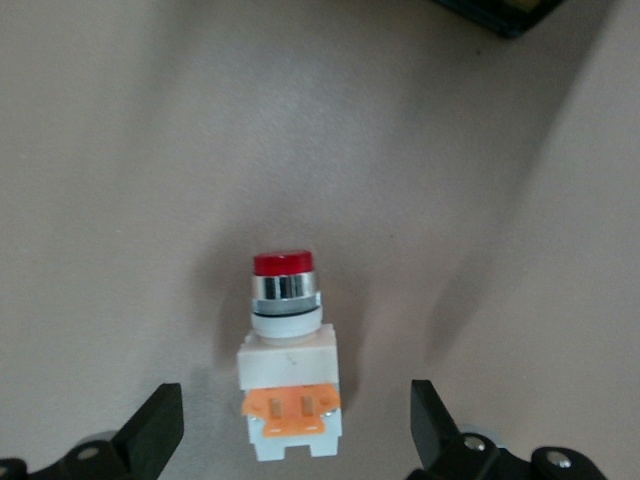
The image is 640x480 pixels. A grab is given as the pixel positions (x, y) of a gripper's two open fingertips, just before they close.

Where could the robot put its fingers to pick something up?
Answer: [[220, 353], [362, 347]]

